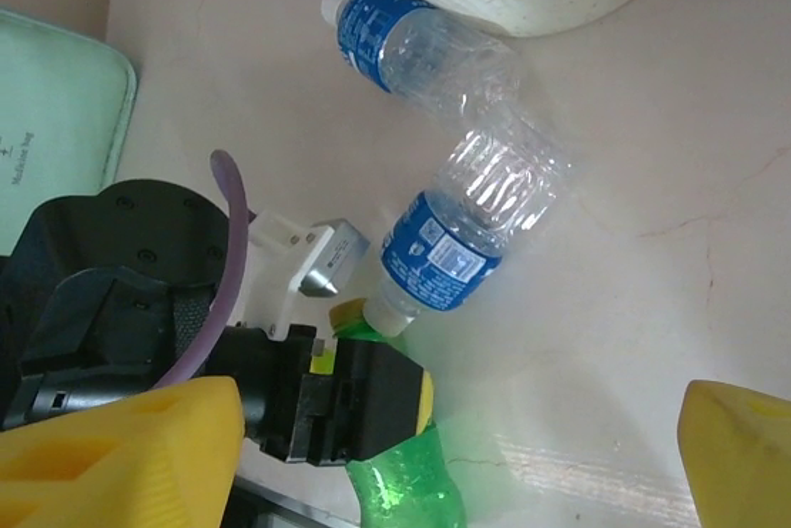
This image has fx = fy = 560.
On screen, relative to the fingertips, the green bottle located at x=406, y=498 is lower.
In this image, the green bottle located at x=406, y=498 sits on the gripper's left.
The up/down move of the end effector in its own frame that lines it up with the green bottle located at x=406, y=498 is 22.6 cm down.
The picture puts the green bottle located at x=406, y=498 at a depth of 32.5 cm.
